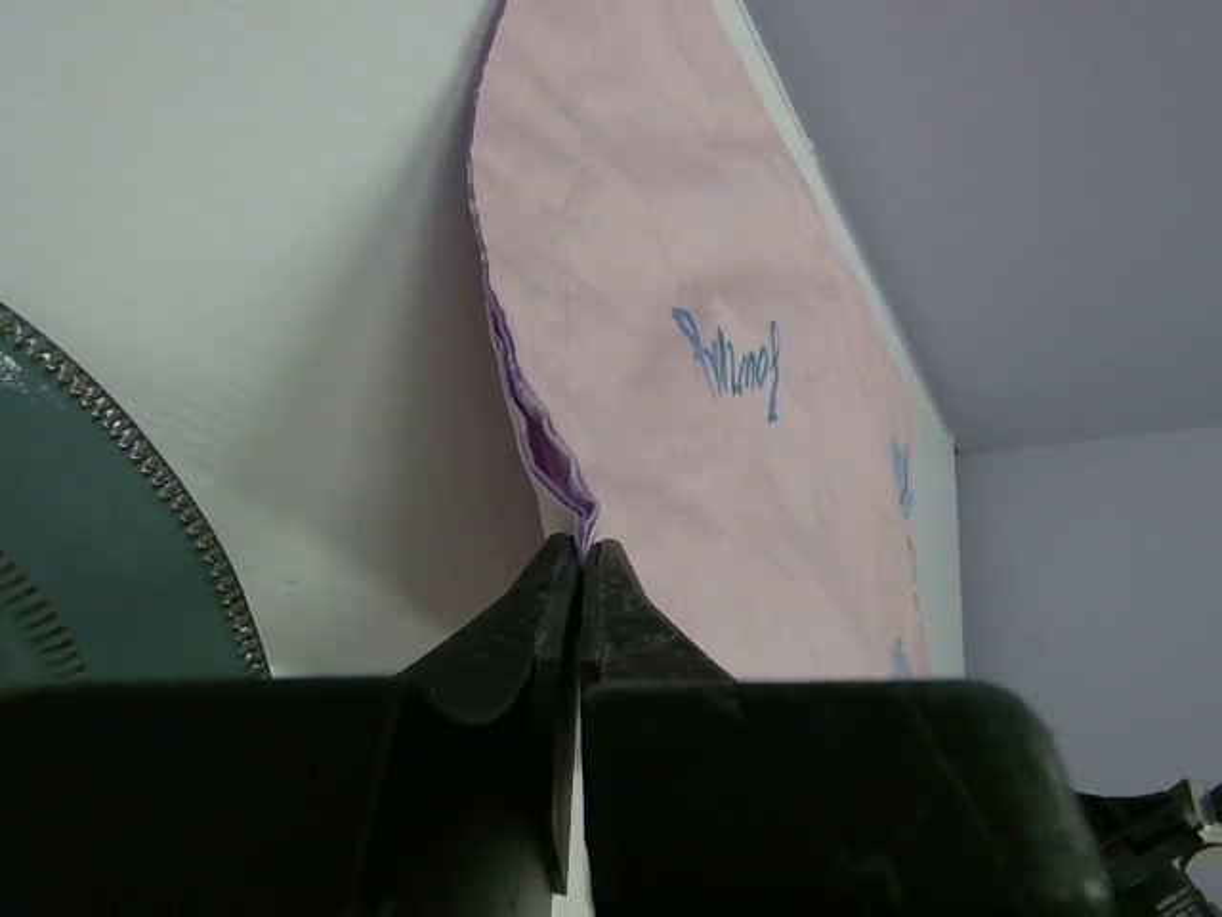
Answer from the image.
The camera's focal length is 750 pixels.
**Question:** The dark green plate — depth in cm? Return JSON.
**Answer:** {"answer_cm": 12.3}

